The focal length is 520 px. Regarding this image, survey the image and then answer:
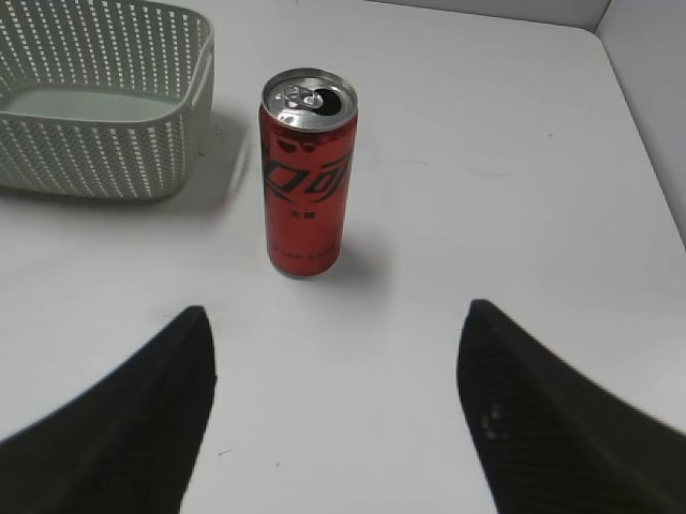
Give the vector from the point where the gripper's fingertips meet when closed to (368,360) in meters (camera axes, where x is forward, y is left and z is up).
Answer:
(0.226, -0.016, -0.056)

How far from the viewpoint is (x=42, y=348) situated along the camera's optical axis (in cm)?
33.6

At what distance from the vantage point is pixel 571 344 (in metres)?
0.37

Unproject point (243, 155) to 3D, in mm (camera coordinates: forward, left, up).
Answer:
(466, 90, 73)

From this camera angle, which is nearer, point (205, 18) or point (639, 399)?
point (639, 399)

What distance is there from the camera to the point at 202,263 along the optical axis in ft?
1.27

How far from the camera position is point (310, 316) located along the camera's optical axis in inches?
14.39

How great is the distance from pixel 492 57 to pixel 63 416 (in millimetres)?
610

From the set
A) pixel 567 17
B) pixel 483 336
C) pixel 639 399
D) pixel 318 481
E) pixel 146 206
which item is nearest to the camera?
pixel 483 336

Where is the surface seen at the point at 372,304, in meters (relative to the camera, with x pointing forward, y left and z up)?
(0.375, -0.019, -0.048)

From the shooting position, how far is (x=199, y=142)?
441mm

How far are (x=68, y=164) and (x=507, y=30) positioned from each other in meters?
0.52

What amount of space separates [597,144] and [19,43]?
53.5 centimetres

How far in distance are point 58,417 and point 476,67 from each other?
58.3cm

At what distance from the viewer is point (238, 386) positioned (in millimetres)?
329

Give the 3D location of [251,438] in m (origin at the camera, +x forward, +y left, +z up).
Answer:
(0.309, 0.055, -0.118)

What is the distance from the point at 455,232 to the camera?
16.73 inches

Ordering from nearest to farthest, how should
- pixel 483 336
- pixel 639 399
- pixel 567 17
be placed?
pixel 483 336 < pixel 639 399 < pixel 567 17

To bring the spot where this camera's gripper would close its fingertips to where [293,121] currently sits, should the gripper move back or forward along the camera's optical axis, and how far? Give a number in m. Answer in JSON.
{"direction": "forward", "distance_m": 0.161}

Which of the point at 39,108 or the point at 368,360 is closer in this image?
the point at 368,360

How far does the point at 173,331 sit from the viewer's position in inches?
4.10

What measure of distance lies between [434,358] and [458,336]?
0.03 metres

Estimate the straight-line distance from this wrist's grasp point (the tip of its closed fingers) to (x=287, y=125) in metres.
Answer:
0.18

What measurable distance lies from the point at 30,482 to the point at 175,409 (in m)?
0.04

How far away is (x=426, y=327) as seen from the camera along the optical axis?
366mm

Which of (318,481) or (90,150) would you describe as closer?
(318,481)

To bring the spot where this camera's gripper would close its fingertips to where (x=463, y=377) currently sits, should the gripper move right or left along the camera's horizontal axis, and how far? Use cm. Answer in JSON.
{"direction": "right", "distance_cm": 2.8}
